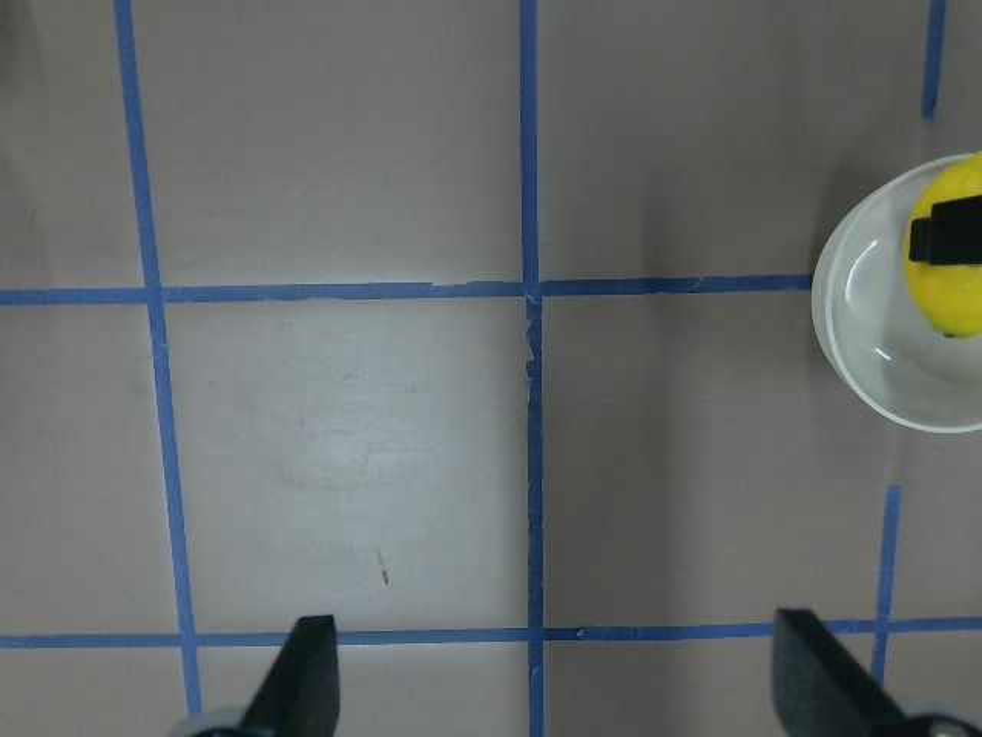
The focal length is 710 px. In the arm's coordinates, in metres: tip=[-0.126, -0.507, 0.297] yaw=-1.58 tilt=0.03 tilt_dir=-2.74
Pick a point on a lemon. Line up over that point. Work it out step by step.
Lemon: at (945, 292)
Where the gripper would land: (512, 395)
Gap right in the image ≈ 0.228 m
Gap up in the image ≈ 0.064 m
Image right, in the arm's axes = (cos(yaw), sin(yaw)) = (cos(-1.58), sin(-1.58)) = (-0.009, -1.000)
Image up, in the arm's axes = (-sin(yaw), cos(yaw)) = (1.000, -0.009)
Move = gap right · image right + gap up · image up = 0.228 · (-0.009, -1.000) + 0.064 · (1.000, -0.009) = (0.062, -0.229) m
Target = tip + move = (-0.126, -0.507) + (0.062, -0.229) = (-0.064, -0.736) m
Distance to move = √(0.062² + (-0.229)²) = 0.237 m
Lined up to begin with (within 0.02 m)? 0.237 ≥ 0.02, so no
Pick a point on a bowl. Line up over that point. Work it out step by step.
Bowl: at (915, 375)
Where the gripper would land: (512, 395)
Gap right in the image ≈ 0.261 m
Gap up in the image ≈ 0.007 m
Image right, in the arm's axes = (cos(yaw), sin(yaw)) = (cos(-1.58), sin(-1.58)) = (-0.009, -1.000)
Image up, in the arm's axes = (-sin(yaw), cos(yaw)) = (1.000, -0.009)
Move = gap right · image right + gap up · image up = 0.261 · (-0.009, -1.000) + 0.007 · (1.000, -0.009) = (0.005, -0.261) m
Target = tip + move = (-0.126, -0.507) + (0.005, -0.261) = (-0.121, -0.768) m
Distance to move = √(0.005² + (-0.261)²) = 0.261 m
Lined up to begin with (within 0.02 m)? 0.261 ≥ 0.02, so no
